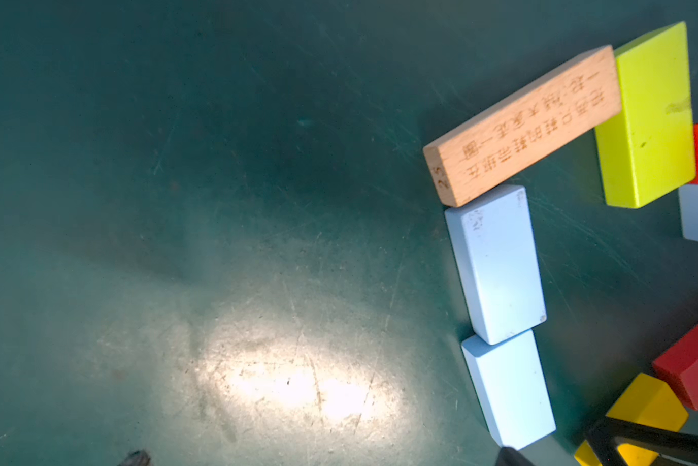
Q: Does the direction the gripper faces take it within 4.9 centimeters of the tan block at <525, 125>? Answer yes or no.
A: No
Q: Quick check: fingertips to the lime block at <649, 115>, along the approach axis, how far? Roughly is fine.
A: Looks like 8 centimeters.
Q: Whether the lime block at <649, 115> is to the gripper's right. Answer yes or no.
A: Yes
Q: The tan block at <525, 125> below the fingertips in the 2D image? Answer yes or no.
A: No.
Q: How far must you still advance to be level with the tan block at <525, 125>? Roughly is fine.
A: Looks like 7 centimeters.
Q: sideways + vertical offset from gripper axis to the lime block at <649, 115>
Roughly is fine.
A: It's 13 centimeters right and 7 centimeters up in the gripper's frame.
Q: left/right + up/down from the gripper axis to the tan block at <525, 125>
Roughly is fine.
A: Aligning the claw with the tan block at <525, 125> in the tool frame takes 8 centimeters right and 7 centimeters up.
